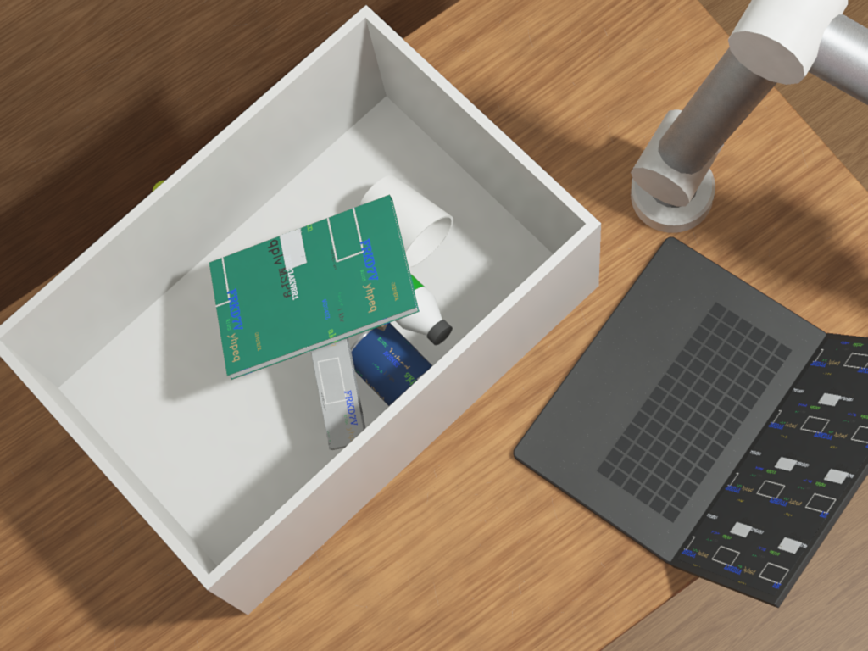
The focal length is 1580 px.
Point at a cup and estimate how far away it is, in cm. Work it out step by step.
Position in the image: (414, 218)
Opposite edges: (381, 179), (435, 248)
Apparent size = √((435 − 381)² + (248 − 179)²) = 88 px
Actual size ≈ 11.8 cm
Distance = focal length × actual size ÷ apparent size = 1580 × 11.8 ÷ 88 = 211.9 cm
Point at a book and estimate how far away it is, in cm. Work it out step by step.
Position in the image: (312, 287)
Opposite edges: (217, 320), (406, 252)
Apparent size = √((406 − 217)² + (320 − 252)²) = 201 px
Actual size ≈ 24.4 cm
Distance = focal length × actual size ÷ apparent size = 1580 × 24.4 ÷ 201 = 191.8 cm
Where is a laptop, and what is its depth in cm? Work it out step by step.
Position in the image: (710, 426)
Opposite edges: (637, 542), (791, 311)
Apparent size = √((791 − 637)² + (542 − 311)²) = 278 px
Actual size ≈ 34.9 cm
Distance = focal length × actual size ÷ apparent size = 1580 × 34.9 ÷ 278 = 198.4 cm
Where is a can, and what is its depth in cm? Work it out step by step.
Position in the image: (387, 362)
Opposite edges: (365, 382), (407, 340)
Apparent size = √((407 − 365)² + (382 − 340)²) = 59 px
Actual size ≈ 7.3 cm
Distance = focal length × actual size ÷ apparent size = 1580 × 7.3 ÷ 59 = 195.5 cm
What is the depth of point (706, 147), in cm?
177.5
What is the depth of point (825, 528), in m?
1.70
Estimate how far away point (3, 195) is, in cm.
251.8
